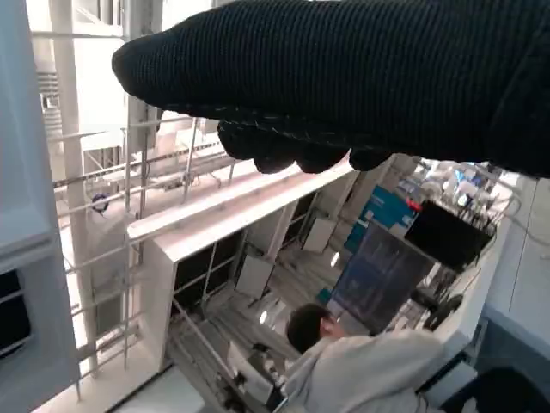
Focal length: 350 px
From the viewpoint of this photo, the surface at (388, 382) is 0.881m away.
Measured from the camera, the surface at (333, 88) is 0.061m away.
The photo places the surface at (406, 64) at a depth of 0.055m.
The Euclidean distance from the surface at (271, 91) to the surface at (406, 64) measures 0.024m.
From the surface at (388, 382) to the surface at (173, 44) it is 0.994m.
